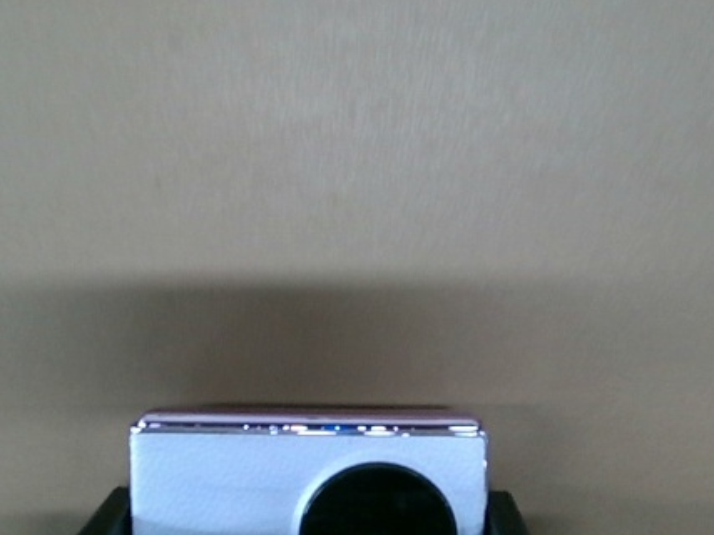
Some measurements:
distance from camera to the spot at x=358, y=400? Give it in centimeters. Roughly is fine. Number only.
15

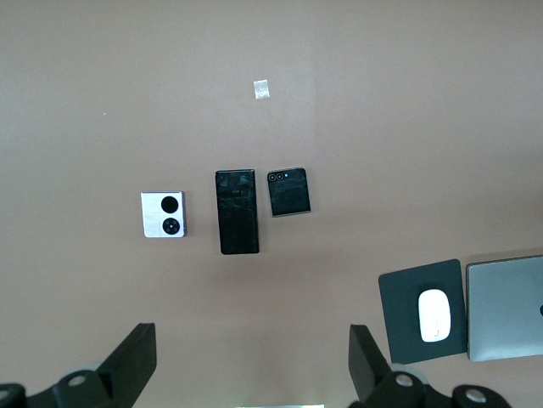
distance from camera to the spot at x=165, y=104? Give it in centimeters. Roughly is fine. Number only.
58

